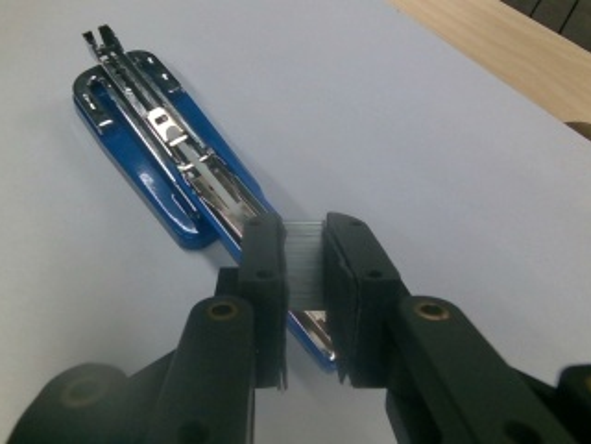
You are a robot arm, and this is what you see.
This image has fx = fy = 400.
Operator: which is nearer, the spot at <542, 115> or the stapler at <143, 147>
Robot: the stapler at <143, 147>
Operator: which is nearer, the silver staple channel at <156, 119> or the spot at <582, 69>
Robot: the silver staple channel at <156, 119>
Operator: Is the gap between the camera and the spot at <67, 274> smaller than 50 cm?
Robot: yep
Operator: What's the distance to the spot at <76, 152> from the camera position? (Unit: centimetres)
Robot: approx. 21.7 cm
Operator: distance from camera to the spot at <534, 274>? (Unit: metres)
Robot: approx. 0.198 m
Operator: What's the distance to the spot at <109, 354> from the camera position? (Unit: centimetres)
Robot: approx. 16.9 cm
